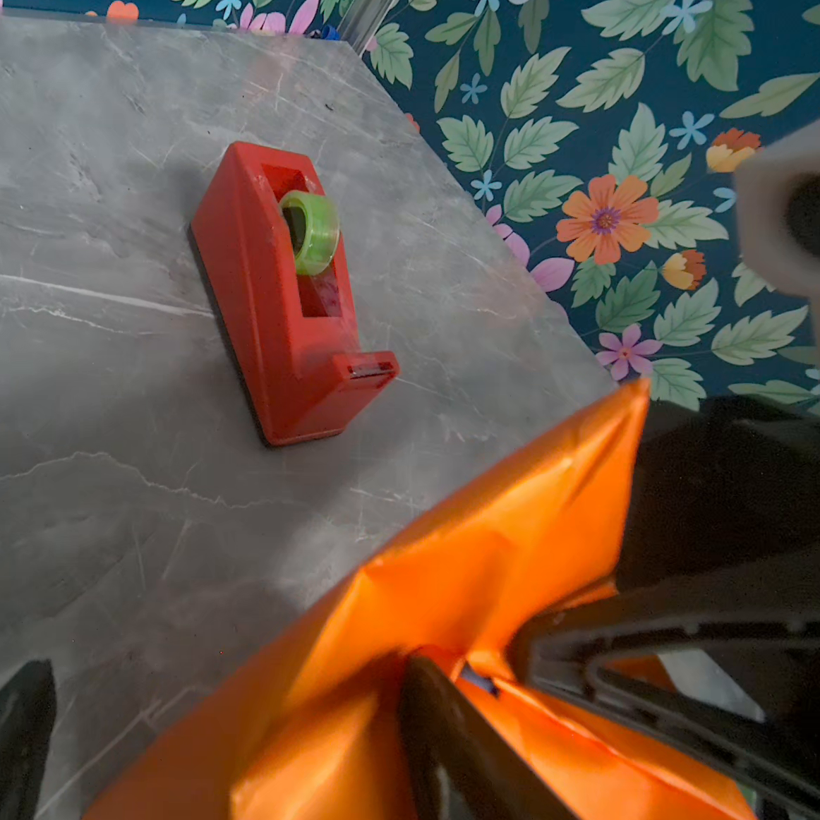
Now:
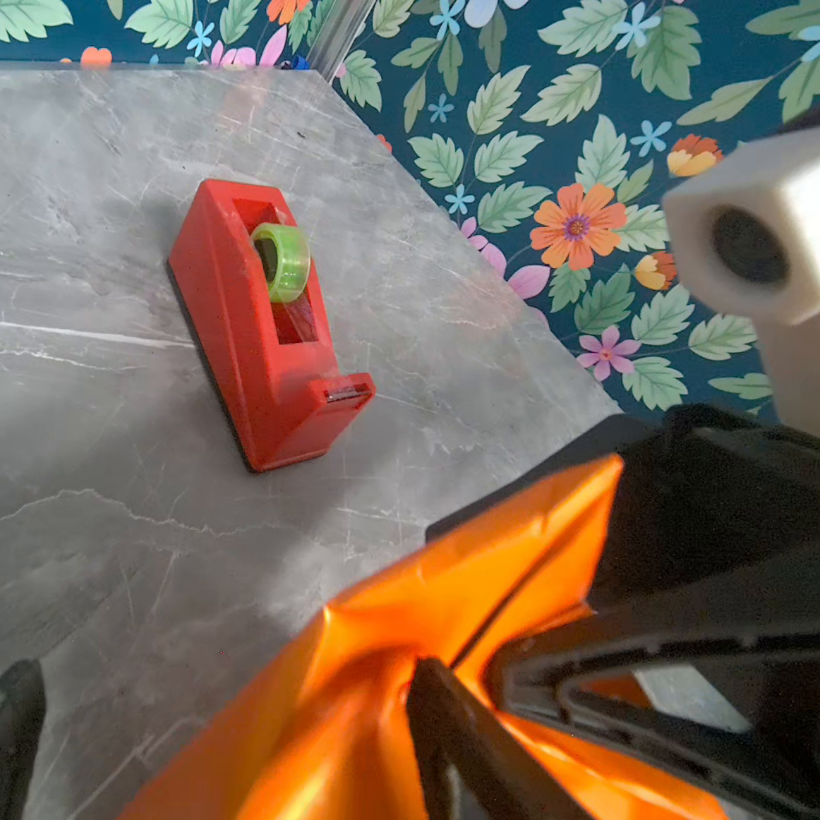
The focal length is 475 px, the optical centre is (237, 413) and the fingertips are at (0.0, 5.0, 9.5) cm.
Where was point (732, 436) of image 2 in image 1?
[775, 427]
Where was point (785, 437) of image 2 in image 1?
out of view
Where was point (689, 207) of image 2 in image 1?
[765, 175]
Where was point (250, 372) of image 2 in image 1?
[271, 343]
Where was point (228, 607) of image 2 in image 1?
[238, 579]
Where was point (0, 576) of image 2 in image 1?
[12, 533]
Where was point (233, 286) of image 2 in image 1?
[258, 254]
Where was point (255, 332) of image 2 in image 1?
[278, 302]
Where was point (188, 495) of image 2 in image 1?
[202, 465]
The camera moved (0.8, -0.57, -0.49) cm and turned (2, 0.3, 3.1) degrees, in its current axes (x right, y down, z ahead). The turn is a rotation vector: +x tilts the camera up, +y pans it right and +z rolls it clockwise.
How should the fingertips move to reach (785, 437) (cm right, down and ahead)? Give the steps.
Same point in image 1: out of view, so can't triangulate
Depth by eye ≈ 12.0 cm
Right of the camera = (x - centre x) · depth / focal length = (785 - 237) · 12.0 / 475 = 13.8 cm
Down from the camera = (y - centre y) · depth / focal length = (437 - 413) · 12.0 / 475 = 0.6 cm
Offset = (right, down, depth) - fingertips = (13.8, 0.6, 12.0) - (0.0, 5.0, 9.5) = (13.8, -4.4, 2.5) cm
Would closing now pinch that exact spot? no
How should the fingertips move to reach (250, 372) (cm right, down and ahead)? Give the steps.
Same point in image 1: (271, 343)
Lens distortion: small
With the camera's turn undone = (271, 343) rotated by (-2, -0.3, -3.1) degrees = (265, 358)
Parallax in x = 265 - 250 = 15 px
Pixels from centre = 265 - 237 = 28 px
Depth = (focal length · move right - pixels from centre · move ahead) / parallax = (475 · 0.8 - 28 · (-0.49)) / 15 = (380 - (-13.72)) / 15 = 393.72 / 15 = 26.2 cm
Right of the camera ≈ 0.7 cm
Down from the camera ≈ -2.1 cm
Offset = (right, down, depth) - fingertips = (0.7, -2.1, 26.2) - (0.0, 5.0, 9.5) = (0.7, -7.1, 16.7) cm
Would closing now pinch that exact spot? no
